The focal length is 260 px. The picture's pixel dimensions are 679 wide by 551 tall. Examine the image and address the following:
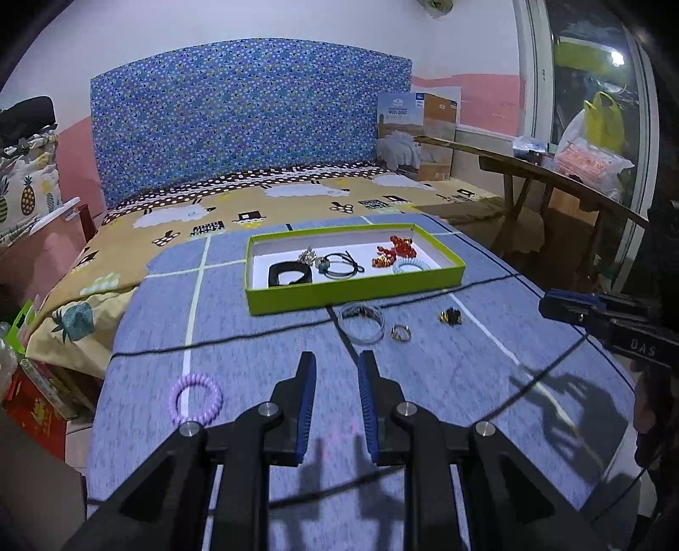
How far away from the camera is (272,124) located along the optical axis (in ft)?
3.912

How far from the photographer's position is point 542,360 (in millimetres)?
216

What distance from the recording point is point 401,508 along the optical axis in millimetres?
118

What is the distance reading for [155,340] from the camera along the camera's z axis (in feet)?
0.761

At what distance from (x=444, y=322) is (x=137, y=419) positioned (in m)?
0.320

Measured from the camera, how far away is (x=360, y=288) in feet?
0.949

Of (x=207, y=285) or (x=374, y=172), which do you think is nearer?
(x=207, y=285)

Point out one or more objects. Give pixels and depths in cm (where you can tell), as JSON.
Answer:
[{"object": "purple hair tie", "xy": [196, 399]}, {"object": "ring", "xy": [401, 333]}, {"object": "green tray", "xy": [357, 293], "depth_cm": 29.3}]

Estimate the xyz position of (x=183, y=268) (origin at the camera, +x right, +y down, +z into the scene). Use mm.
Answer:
(-239, -36, 360)

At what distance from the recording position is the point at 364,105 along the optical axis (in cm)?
131.5

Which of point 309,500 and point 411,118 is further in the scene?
point 411,118

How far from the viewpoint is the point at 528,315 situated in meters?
0.281

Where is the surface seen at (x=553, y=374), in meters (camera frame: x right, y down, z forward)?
(0.233, 0.089, 0.197)

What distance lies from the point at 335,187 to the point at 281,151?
0.510 meters

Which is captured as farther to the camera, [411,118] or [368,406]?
[411,118]

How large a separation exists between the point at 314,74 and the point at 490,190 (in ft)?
3.925

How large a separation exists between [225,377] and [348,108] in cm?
161.7

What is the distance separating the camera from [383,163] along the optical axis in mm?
1488
